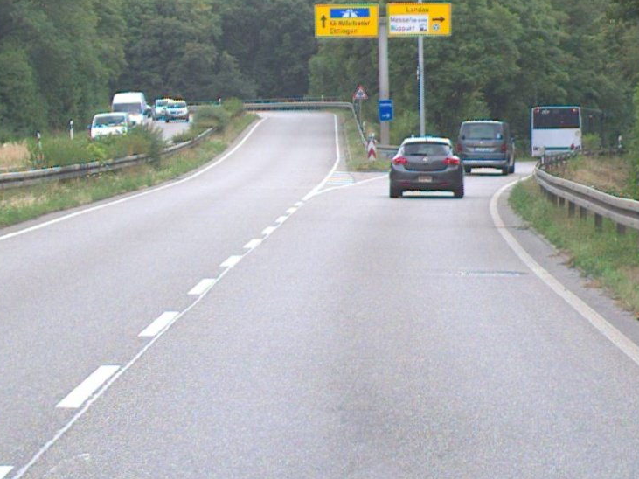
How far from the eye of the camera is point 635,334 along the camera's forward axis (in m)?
22.3

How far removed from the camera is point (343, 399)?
55.2 ft

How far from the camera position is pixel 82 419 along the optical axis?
51.7ft

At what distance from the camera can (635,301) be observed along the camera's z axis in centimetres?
2631

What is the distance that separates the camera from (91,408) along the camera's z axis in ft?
53.7
